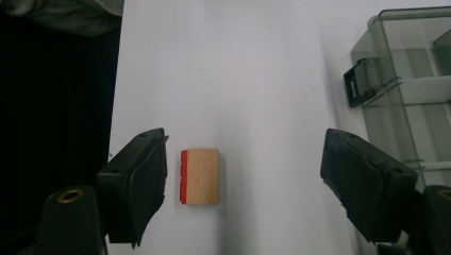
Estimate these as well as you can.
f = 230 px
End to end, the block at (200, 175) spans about thirty-five millimetres.
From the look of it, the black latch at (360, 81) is one hundred fifty-three millimetres from the camera.
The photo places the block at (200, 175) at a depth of one hundred forty-eight millimetres.
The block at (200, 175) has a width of twenty-four millimetres.
